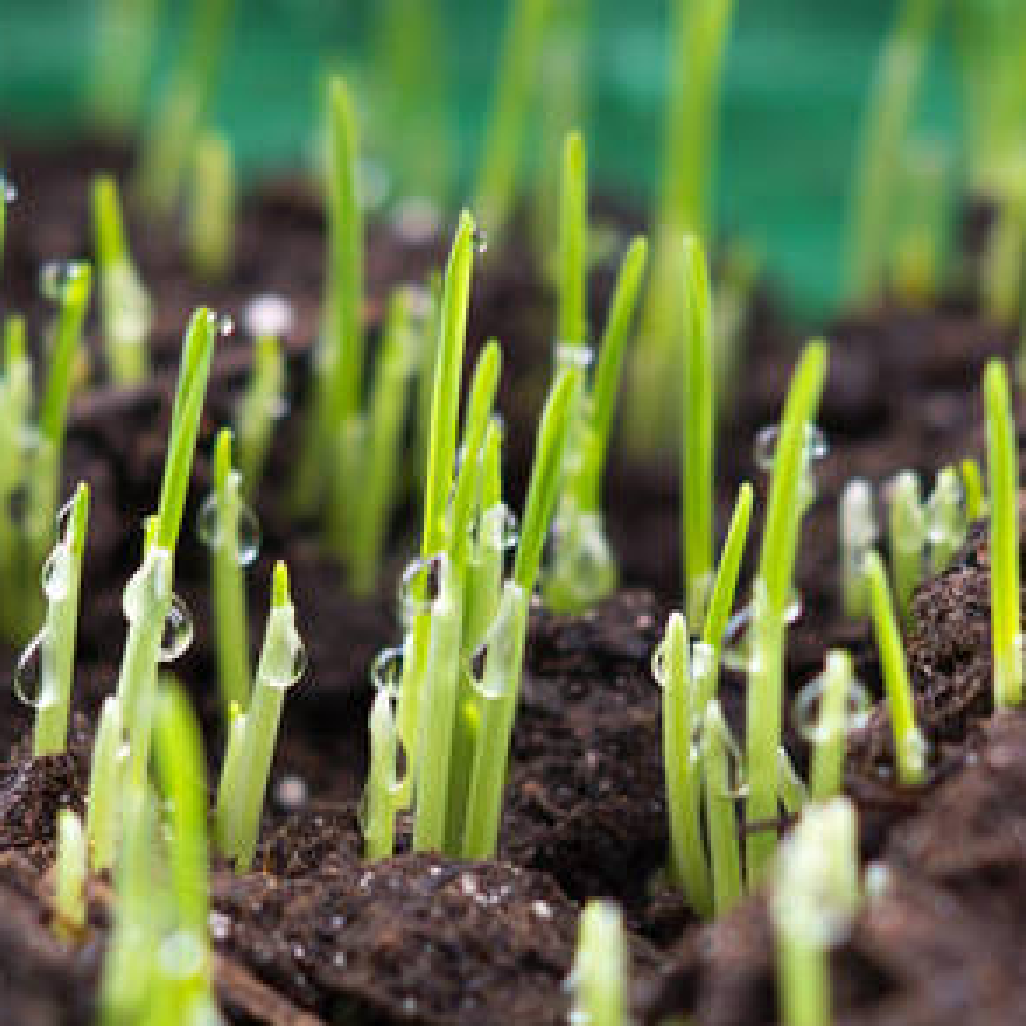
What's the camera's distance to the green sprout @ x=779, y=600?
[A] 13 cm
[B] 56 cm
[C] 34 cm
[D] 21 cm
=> D
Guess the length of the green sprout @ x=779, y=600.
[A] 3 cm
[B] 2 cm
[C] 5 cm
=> A
